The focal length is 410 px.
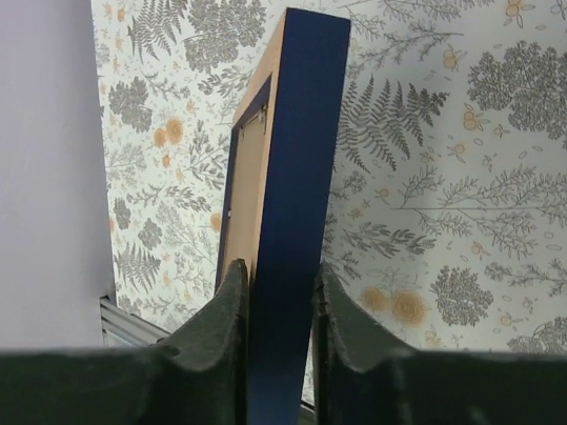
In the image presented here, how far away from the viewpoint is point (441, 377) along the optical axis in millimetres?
38

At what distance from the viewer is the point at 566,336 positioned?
1.155 feet

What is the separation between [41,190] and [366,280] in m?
0.625

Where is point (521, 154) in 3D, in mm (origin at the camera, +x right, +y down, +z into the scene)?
(206, -51, 353)

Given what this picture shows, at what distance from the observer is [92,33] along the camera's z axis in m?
0.788

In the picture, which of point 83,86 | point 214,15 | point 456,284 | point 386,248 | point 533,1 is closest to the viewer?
point 533,1

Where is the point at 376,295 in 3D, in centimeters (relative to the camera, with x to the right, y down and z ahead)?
(10.5, 9.4, 46.5)

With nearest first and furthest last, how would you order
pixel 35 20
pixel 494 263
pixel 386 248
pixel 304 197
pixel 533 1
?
pixel 304 197, pixel 533 1, pixel 494 263, pixel 386 248, pixel 35 20

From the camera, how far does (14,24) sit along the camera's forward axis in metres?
0.693

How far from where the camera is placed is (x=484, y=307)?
1.287 ft

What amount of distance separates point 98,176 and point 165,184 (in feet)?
0.813

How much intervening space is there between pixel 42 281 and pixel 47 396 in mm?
883

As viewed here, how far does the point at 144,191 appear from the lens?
2.359 feet

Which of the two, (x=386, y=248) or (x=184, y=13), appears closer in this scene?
(x=386, y=248)

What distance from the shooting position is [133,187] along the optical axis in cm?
73.8

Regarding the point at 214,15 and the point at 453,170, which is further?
the point at 214,15

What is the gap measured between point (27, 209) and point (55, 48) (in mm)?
293

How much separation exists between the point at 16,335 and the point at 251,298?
82.2cm

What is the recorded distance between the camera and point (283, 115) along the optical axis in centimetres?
12.5

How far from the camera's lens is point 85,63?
31.08 inches

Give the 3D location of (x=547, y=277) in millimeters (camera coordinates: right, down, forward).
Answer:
(232, 57, 355)

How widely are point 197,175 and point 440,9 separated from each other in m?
0.391

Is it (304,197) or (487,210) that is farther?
(487,210)
